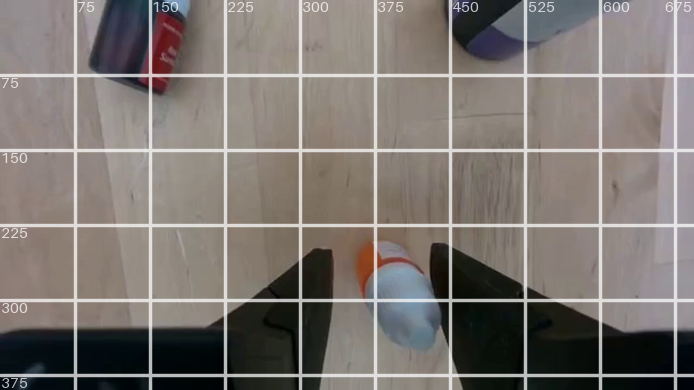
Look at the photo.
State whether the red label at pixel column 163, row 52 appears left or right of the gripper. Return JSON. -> {"estimate": "left"}
